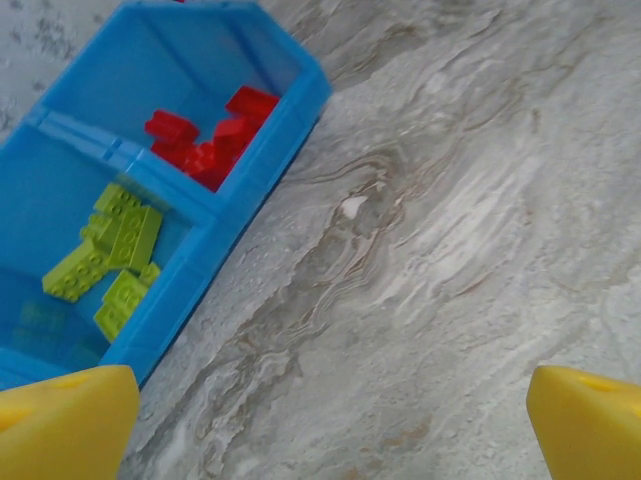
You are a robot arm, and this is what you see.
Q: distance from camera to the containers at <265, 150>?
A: 12.3 inches
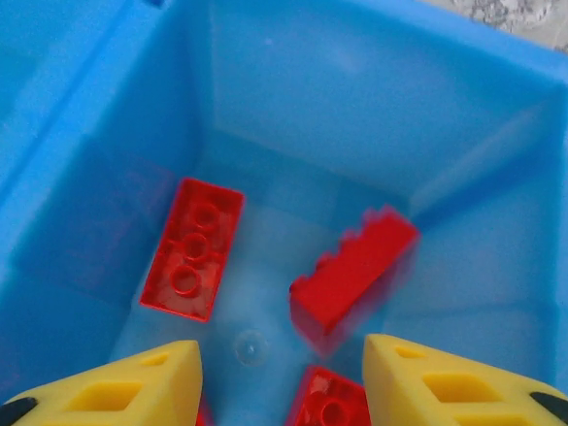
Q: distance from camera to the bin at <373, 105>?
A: 6.5 inches
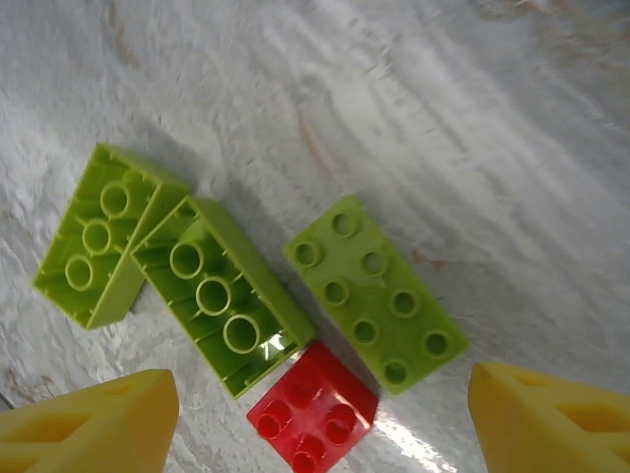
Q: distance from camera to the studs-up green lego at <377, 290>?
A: 5.1 inches
